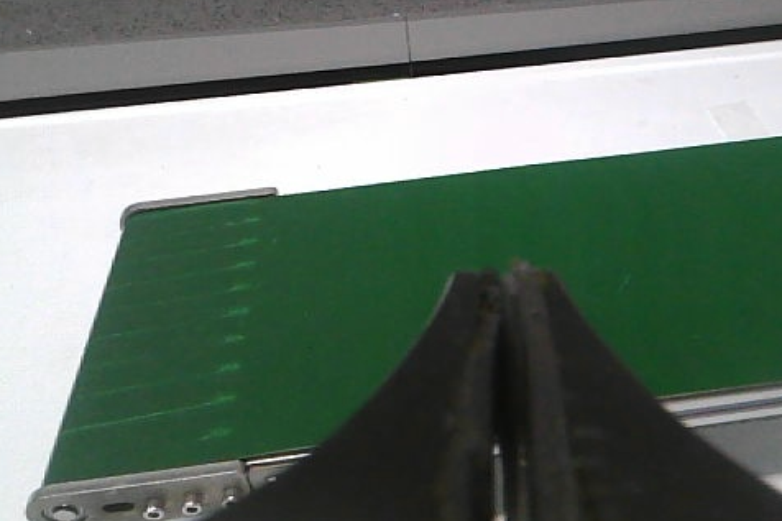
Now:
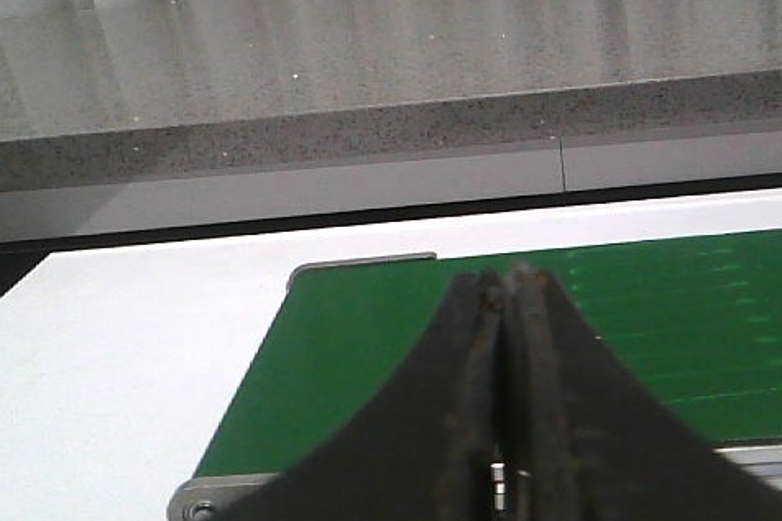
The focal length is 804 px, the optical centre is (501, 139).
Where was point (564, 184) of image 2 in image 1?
[408, 55]
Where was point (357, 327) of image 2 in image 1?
[201, 284]
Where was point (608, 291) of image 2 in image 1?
[449, 235]
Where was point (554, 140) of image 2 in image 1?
[398, 16]
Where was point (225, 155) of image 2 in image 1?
[30, 33]
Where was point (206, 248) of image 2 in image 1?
[22, 130]
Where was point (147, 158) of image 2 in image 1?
out of view
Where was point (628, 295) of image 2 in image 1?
[468, 239]
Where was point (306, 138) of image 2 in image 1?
[122, 15]
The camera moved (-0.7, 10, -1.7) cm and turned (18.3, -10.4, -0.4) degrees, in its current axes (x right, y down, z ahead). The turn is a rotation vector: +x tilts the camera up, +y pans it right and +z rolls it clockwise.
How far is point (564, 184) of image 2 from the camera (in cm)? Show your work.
Match in image 1: (408, 55)
Lens distortion: small
With the camera's turn undone = (408, 55) rotated by (-18.3, 10.4, 0.4) degrees = (555, 315)
Parallax in y = 315 - 184 = 131 px
Pixels from centre = 315 - 139 = 176 px
Depth = (focal length · move down - pixels from centre · move ahead) / parallax = (804 · 10 - 176 · (-1.7)) / 131 = (8040 - (-299.2)) / 131 = 8339.2 / 131 = 63.7 cm
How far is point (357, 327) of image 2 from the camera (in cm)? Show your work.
Match in image 1: (201, 284)
Lens distortion: small
With the camera's turn undone = (201, 284) rotated by (-18.3, 10.4, 0.4) degrees = (333, 558)
Parallax in y = 558 - 327 = 231 px
Pixels from centre = 558 - 139 = 419 px
Depth = (focal length · move down - pixels from centre · move ahead) / parallax = (804 · 10 - 419 · (-1.7)) / 231 = (8040 - (-712.3)) / 231 = 8752.3 / 231 = 37.9 cm
